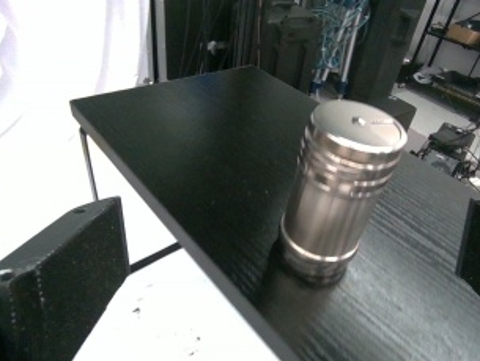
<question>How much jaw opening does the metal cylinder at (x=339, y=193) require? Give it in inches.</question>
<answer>It measures about 1.4 inches.</answer>
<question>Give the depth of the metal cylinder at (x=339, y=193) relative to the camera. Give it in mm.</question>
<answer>About 139 millimetres from the camera.</answer>
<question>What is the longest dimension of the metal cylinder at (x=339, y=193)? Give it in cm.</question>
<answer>9.0 centimetres or so.</answer>
